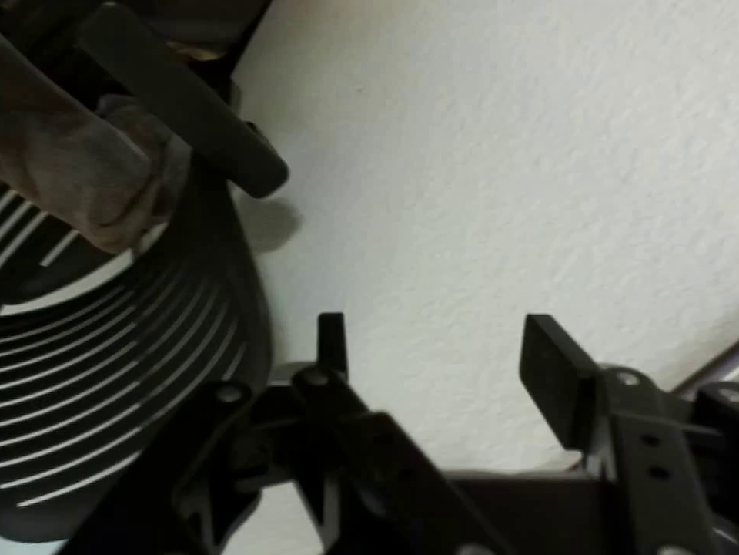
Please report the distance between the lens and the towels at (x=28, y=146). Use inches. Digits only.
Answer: 26.0
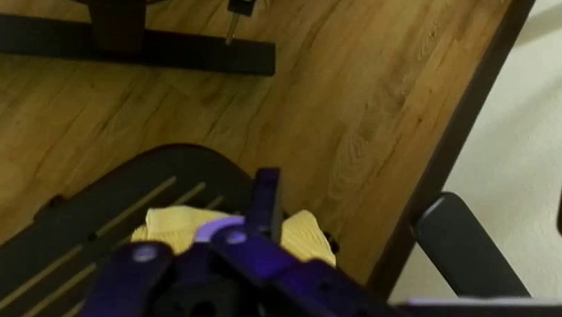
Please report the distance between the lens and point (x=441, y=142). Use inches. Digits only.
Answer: 48.6
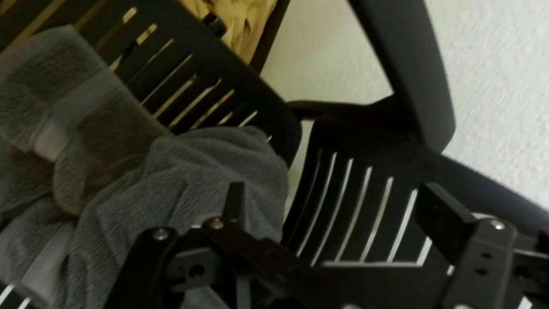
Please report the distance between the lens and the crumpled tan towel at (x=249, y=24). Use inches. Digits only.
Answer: 35.3
